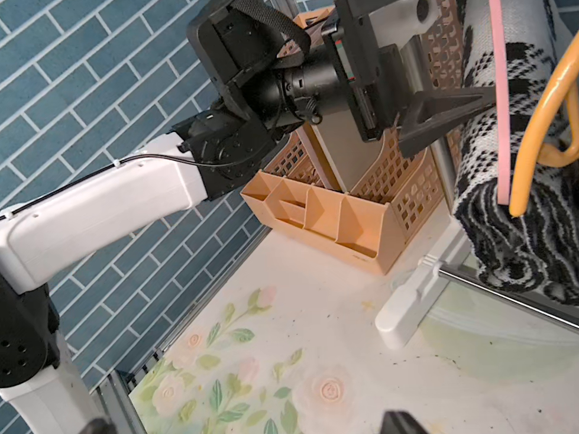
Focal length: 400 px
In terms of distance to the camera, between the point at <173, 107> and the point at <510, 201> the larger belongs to the point at <173, 107>.
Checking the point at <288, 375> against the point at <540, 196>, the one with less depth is the point at <540, 196>.
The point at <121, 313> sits 753 mm from the camera.
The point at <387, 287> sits 640 mm from the camera.
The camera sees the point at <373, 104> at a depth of 322 mm.
